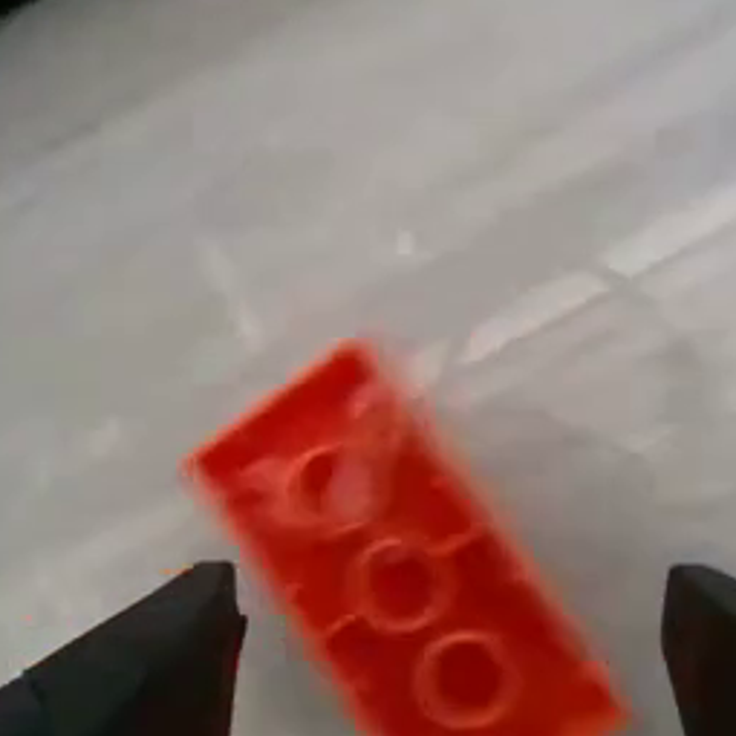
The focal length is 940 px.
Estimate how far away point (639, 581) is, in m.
0.151
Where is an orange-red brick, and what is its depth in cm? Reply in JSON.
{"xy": [408, 593], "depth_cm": 12.9}
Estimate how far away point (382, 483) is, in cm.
12.9
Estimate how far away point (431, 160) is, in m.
0.157
